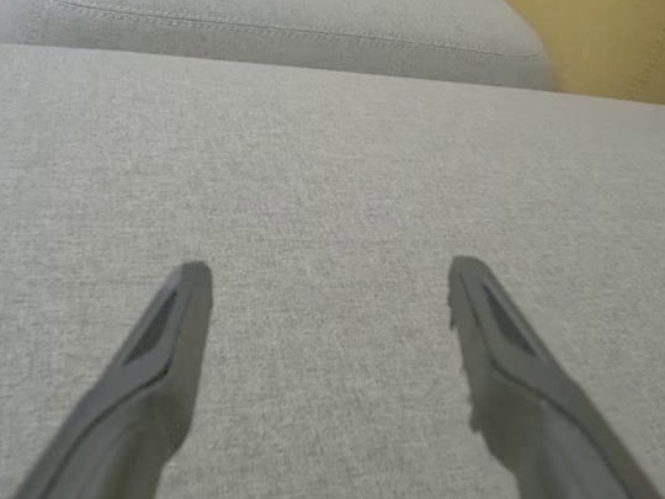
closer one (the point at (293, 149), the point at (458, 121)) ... the point at (293, 149)
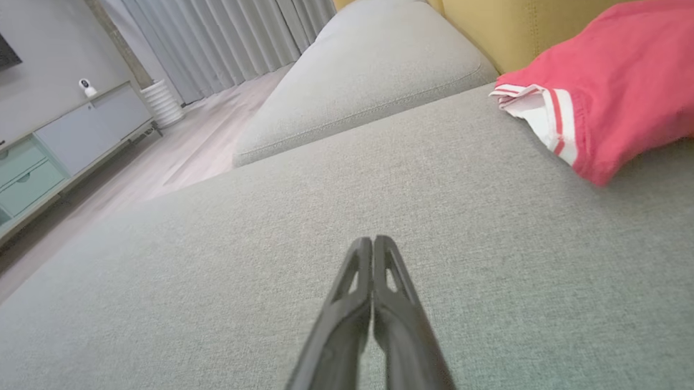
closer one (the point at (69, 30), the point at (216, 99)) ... the point at (69, 30)
